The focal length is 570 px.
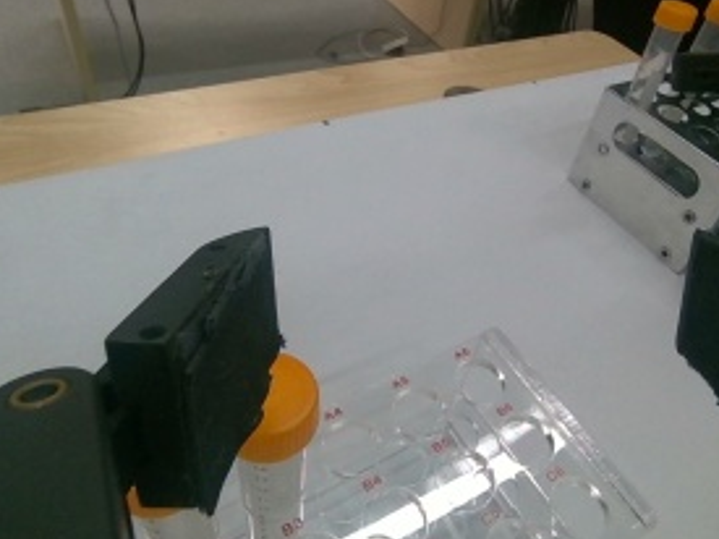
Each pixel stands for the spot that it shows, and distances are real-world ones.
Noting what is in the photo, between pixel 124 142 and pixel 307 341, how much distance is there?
0.711 feet

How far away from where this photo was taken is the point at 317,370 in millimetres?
264

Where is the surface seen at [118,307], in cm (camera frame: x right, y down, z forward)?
(-11.1, 1.8, 27.8)

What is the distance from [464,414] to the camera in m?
0.176

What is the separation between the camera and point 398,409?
176mm

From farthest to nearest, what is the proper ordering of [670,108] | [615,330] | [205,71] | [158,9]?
[158,9] > [205,71] > [670,108] > [615,330]

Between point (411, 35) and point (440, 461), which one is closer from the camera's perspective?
point (440, 461)

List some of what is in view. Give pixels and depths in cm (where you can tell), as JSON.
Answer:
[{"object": "orange-capped tube", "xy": [278, 440], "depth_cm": 11.5}, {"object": "clear acrylic rack", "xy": [482, 464]}, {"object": "metal rack", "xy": [665, 184], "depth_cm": 31.6}]

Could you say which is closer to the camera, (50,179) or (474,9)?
(50,179)

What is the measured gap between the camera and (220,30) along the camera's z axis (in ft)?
6.358

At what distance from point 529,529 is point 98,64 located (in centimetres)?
181.9

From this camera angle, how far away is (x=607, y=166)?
0.348m

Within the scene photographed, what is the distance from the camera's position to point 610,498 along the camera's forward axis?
15.9cm

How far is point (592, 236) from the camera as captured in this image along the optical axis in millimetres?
346

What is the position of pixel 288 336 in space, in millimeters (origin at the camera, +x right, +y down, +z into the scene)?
(-33, 32, 275)

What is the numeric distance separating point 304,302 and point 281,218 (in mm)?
63

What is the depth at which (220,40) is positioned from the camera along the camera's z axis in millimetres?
1880

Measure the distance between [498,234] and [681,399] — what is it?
135 millimetres
